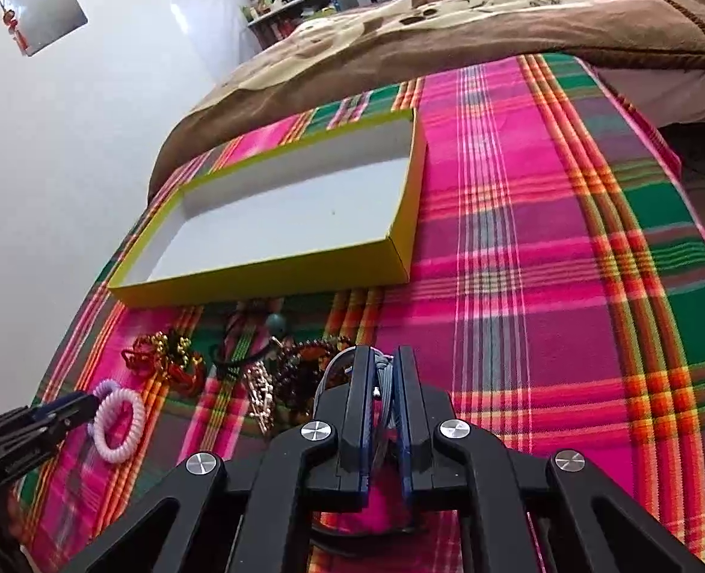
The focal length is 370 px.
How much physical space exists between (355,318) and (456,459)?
128mm

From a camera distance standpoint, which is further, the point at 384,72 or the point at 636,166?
the point at 384,72

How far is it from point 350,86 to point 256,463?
30.66 inches

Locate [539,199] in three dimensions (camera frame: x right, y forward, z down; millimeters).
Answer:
(109, 192, -50)

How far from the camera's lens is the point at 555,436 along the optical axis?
0.383ft

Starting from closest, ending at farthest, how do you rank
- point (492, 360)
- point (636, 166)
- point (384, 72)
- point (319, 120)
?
1. point (492, 360)
2. point (636, 166)
3. point (319, 120)
4. point (384, 72)

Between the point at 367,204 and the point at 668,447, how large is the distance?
23.0 centimetres

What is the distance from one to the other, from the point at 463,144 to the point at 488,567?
10.83 inches

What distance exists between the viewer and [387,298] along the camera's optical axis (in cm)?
19.7

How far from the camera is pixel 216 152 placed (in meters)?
0.512

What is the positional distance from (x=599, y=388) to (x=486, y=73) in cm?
35.1

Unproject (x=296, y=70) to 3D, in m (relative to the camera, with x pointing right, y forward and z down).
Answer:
(-0.156, 0.842, -0.557)

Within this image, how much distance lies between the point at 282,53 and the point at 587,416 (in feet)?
4.154

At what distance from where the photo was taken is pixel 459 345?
0.529 feet

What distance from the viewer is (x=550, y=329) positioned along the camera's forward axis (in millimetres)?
145

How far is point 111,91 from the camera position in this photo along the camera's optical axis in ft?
4.325

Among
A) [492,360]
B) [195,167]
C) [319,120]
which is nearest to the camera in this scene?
[492,360]

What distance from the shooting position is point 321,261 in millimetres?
194

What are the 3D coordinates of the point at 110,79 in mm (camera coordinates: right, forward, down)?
(-1198, 1302, -963)

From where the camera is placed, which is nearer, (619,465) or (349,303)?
(619,465)

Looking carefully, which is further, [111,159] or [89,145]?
[111,159]

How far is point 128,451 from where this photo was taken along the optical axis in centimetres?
19.2

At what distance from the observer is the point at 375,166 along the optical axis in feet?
0.934
